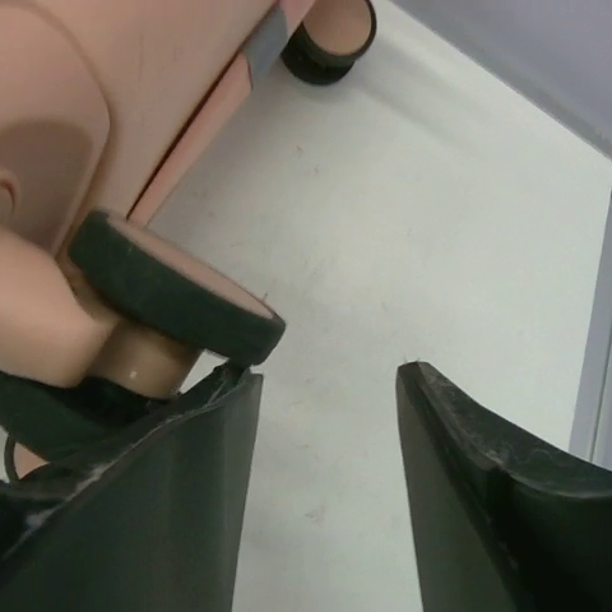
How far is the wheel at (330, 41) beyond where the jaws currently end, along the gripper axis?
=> About 27.9 cm.
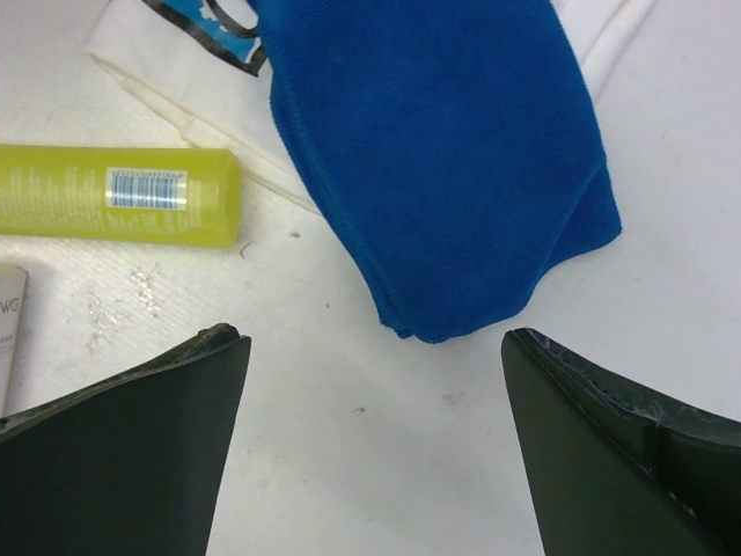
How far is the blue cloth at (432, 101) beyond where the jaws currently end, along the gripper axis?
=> About 14.2 cm.
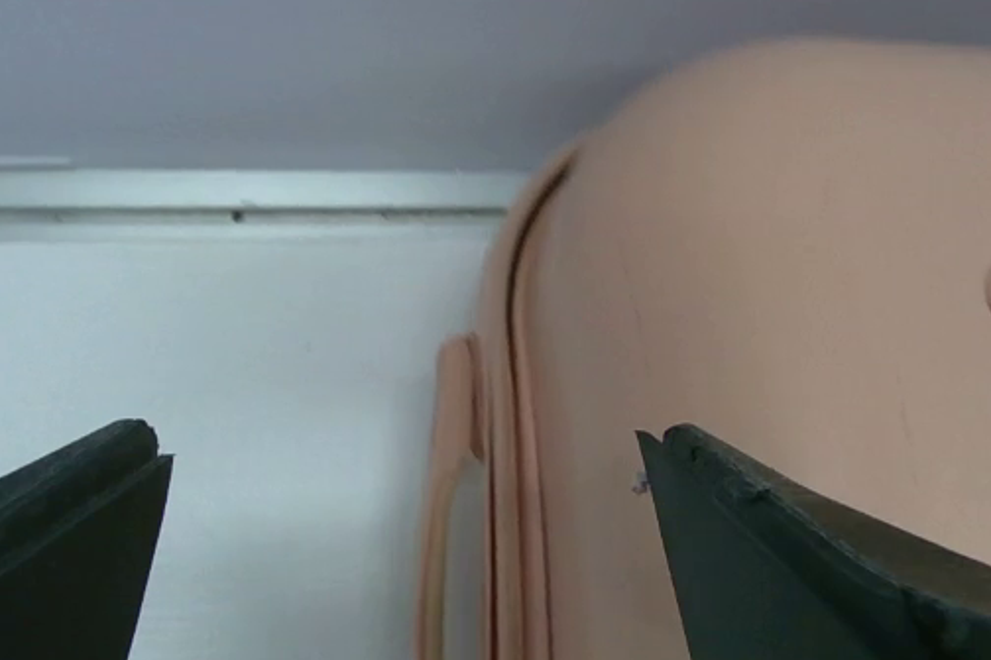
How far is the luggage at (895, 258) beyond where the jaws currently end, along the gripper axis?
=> About 6.6 cm.
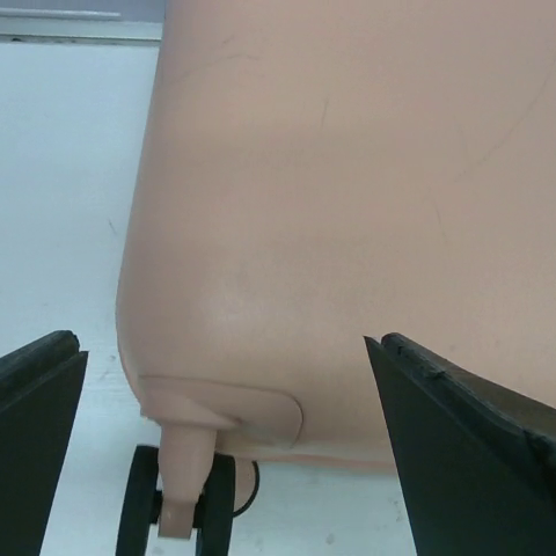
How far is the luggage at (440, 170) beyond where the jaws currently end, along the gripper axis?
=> About 11.2 cm.
